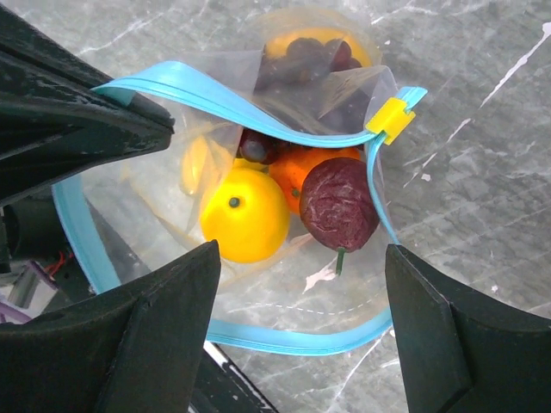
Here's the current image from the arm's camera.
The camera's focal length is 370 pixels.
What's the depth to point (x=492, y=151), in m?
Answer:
The camera is 0.301 m from point (x=492, y=151).
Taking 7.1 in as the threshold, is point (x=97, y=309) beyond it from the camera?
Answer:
no
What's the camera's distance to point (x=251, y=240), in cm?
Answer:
Roughly 24.4 cm.
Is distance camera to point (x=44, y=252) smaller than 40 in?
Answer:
yes
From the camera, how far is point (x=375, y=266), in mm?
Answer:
I'd say 330 mm.
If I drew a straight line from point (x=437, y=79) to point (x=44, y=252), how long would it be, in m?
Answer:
Somewhere around 0.414 m.
